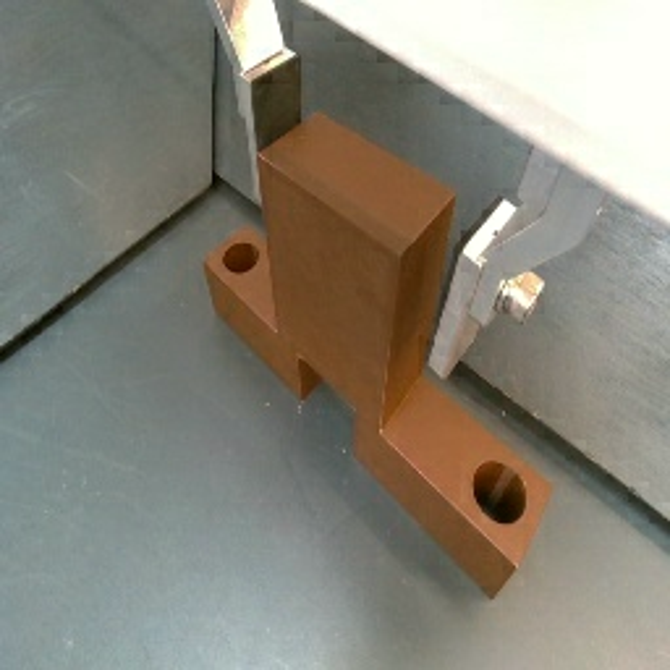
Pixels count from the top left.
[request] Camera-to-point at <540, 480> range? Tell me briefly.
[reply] I'd say 15.4 cm.
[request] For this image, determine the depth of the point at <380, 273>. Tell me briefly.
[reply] About 12.2 cm from the camera.
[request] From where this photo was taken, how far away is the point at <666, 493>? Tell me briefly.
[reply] 16.7 cm.
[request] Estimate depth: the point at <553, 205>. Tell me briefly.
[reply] 9.1 cm.
